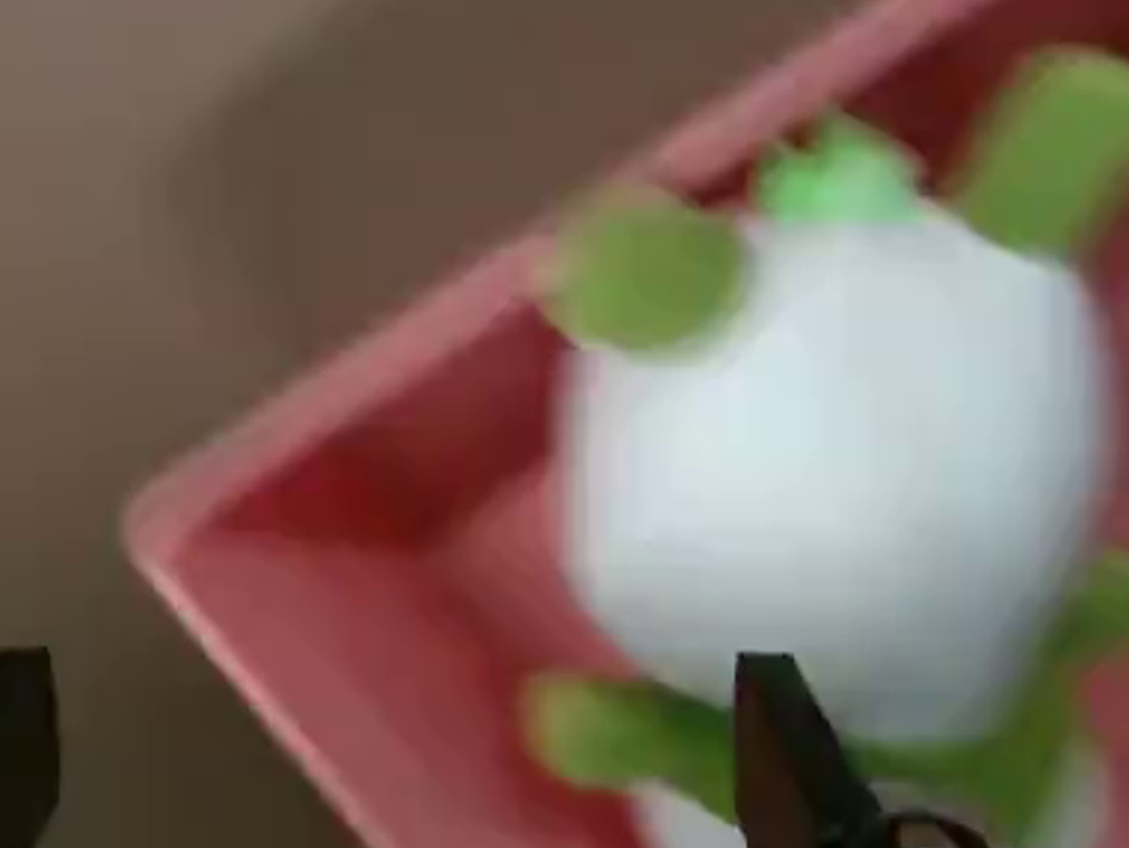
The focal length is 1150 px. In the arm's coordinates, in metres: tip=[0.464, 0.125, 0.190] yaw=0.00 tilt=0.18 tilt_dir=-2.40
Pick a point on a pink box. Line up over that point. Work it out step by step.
Pink box: at (354, 552)
Where the gripper would land: (496, 382)
Gap right in the image: about -0.041 m
Gap up in the image: about -0.058 m
Image right, in the arm's axes = (cos(yaw), sin(yaw)) = (cos(0.00), sin(0.00)) = (1.000, 0.000)
Image up, in the arm's axes = (-sin(yaw), cos(yaw)) = (0.000, 1.000)
Move = gap right * image right + gap up * image up = -0.041 * (1.000, 0.000) + (-0.058) * (0.000, 1.000) = (-0.041, -0.058) m
New position = tip + move = (0.464, 0.125) + (-0.041, -0.058) = (0.423, 0.067) m
Distance to move = sqrt((-0.041)^2 + (-0.058)^2) = 0.071 m
Lined up to begin with (within 0.02 m)? 0.071 >= 0.02, so no
